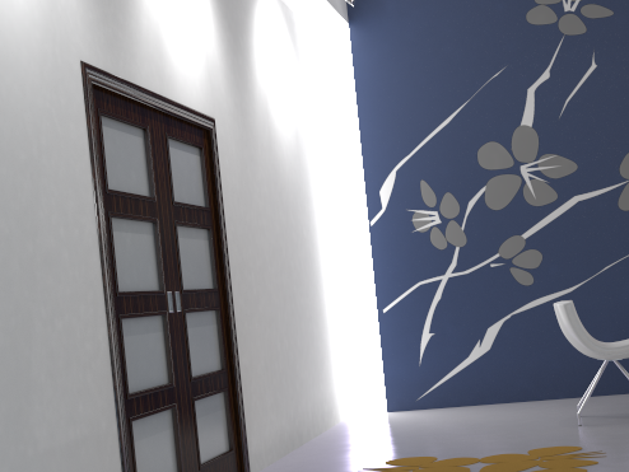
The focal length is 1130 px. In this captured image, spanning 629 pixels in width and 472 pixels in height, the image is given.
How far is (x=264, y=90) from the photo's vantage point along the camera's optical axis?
302 inches

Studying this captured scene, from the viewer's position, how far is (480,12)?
9131 mm

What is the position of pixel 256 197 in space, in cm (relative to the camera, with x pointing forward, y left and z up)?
(719, 37, 24)

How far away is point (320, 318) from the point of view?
8539 mm

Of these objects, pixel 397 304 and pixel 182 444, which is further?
pixel 397 304

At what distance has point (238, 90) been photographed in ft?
23.2

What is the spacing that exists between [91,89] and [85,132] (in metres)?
0.21

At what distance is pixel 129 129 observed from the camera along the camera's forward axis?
5322mm

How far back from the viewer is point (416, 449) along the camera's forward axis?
683 centimetres

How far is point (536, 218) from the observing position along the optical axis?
897 cm

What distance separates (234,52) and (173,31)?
1116 millimetres

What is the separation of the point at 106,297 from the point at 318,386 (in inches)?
147

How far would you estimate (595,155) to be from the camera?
8890 mm

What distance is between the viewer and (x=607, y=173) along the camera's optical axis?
29.1 ft

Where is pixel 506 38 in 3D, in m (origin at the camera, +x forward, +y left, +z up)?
(9.08, -1.52, 1.56)

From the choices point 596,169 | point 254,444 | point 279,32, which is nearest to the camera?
point 254,444

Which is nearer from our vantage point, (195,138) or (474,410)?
(195,138)

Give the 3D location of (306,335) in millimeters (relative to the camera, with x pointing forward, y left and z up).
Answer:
(8054, 59, -711)

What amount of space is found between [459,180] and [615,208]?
125cm

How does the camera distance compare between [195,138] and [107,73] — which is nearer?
[107,73]

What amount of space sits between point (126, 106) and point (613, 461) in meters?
2.99

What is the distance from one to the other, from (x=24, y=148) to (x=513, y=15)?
573cm

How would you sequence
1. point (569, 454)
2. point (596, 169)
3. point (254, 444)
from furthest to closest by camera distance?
1. point (596, 169)
2. point (254, 444)
3. point (569, 454)
